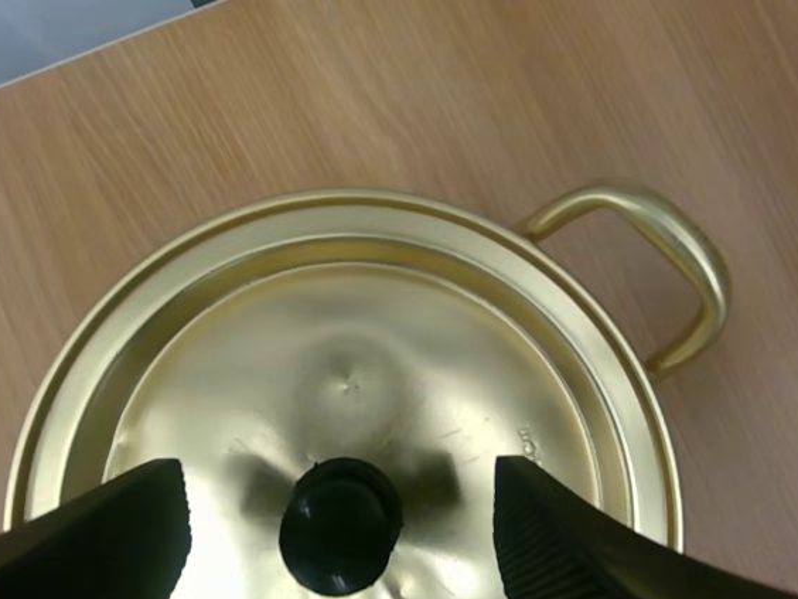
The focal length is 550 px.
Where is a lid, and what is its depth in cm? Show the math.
Pixel: (386, 332)
Endpoints: (21, 435), (665, 435)
Span in pixels = 665 − 21 = 644 px
Physical span ≈ 16.7 cm
Distance = focal length × physical span ÷ span in pixels = 550 × 16.7 ÷ 644 = 14.3 cm
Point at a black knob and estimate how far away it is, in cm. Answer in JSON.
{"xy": [340, 527], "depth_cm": 10.8}
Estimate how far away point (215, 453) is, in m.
0.14
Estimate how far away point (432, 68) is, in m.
0.23
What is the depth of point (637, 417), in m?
0.14
